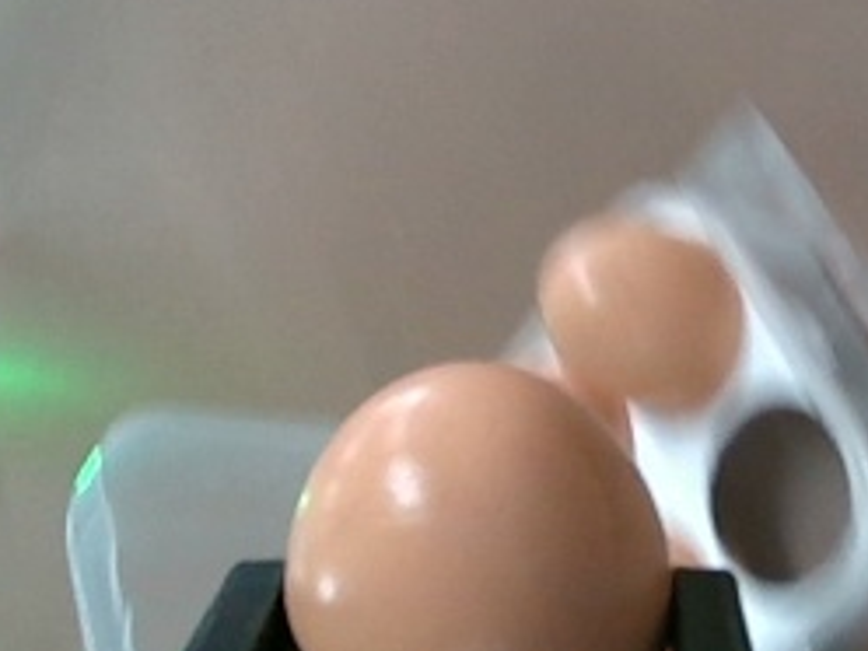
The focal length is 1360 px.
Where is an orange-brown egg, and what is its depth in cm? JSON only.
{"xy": [481, 579], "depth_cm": 13.8}
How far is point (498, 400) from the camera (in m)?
0.151
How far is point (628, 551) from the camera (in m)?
0.146
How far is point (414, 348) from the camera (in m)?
0.431
